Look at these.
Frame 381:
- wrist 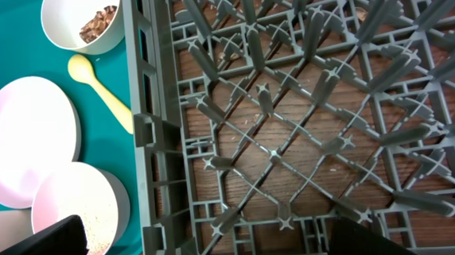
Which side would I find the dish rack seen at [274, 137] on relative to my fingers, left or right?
I'd say right.

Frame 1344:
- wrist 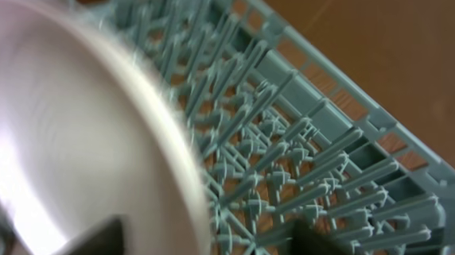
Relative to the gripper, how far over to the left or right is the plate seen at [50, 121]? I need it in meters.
0.085 metres left to line up with the plate seen at [50, 121].

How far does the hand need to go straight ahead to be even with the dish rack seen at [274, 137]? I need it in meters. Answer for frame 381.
Roughly 0.190 metres ahead of the tips.

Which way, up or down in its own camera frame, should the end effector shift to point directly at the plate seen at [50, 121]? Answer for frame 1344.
That's a move up.

